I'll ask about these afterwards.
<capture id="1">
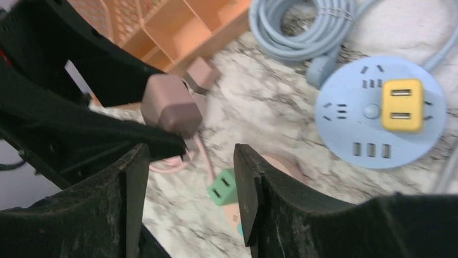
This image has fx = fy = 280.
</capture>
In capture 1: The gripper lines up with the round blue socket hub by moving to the right.
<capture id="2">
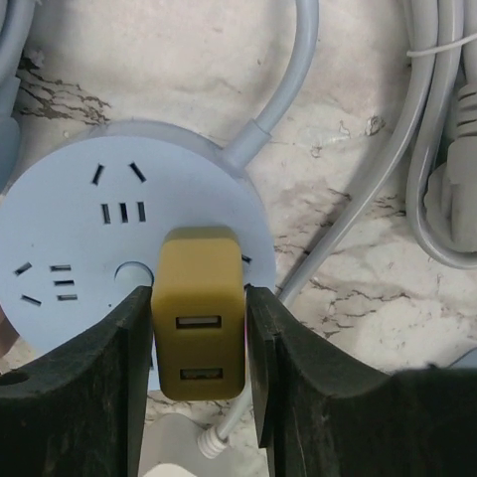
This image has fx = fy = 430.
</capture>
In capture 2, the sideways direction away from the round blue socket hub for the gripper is right.
